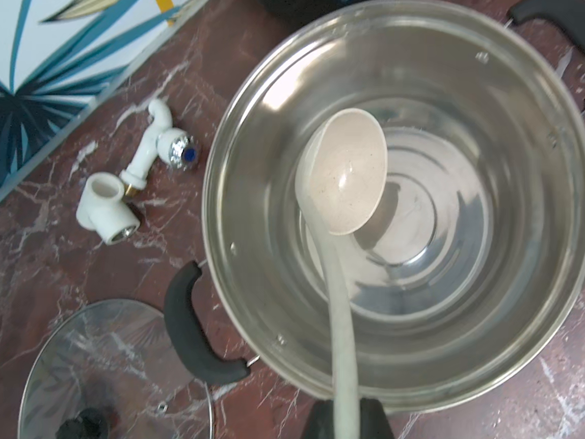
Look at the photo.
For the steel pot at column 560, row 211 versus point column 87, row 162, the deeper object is point column 87, row 162.
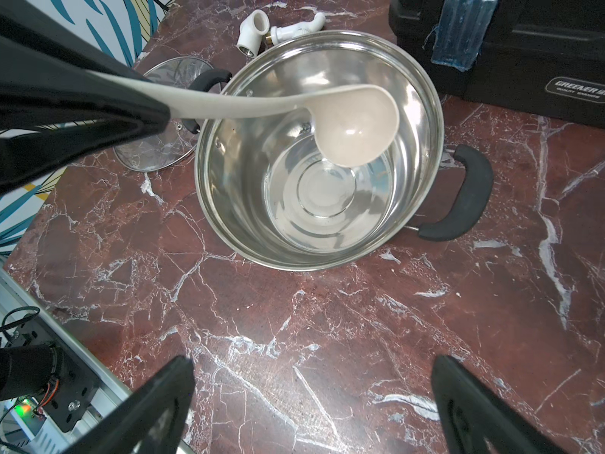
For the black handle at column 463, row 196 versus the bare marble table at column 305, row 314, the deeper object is the bare marble table.
